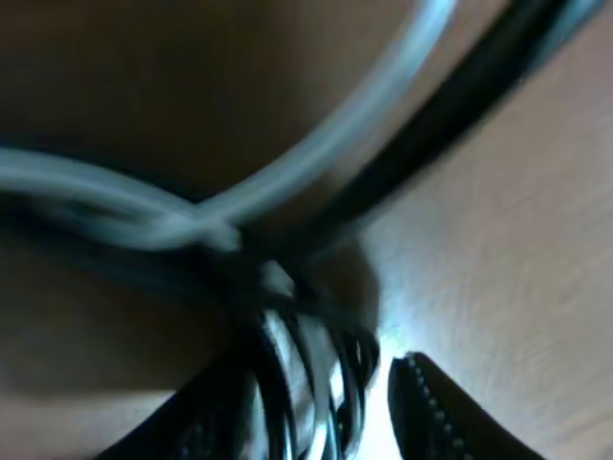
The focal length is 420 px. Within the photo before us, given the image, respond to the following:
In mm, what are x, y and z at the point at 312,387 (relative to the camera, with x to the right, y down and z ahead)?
(1, 37, 98)

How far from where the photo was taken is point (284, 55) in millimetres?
74

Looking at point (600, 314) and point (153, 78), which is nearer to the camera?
point (153, 78)

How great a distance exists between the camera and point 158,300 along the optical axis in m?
0.085

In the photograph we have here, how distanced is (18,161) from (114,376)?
1.86 inches

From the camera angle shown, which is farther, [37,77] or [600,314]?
[600,314]

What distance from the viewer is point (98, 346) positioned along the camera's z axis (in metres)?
0.086

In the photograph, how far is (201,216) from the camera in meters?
0.079

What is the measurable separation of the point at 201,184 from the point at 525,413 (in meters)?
0.125

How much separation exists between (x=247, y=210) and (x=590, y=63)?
0.271 ft

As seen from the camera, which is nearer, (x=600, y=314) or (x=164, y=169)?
(x=164, y=169)

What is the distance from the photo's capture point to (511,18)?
0.267 feet

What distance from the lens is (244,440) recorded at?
0.097 metres

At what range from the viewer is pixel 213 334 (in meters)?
0.091

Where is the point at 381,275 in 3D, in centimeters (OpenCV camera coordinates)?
(1.8, 1.1, 9.7)

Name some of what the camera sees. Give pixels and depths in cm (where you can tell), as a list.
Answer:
- black cord (470, 88)
- coils (291, 364): 9.5 cm
- white cord (331, 141)

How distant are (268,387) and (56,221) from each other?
5.6cm

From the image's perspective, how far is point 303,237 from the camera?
88 mm
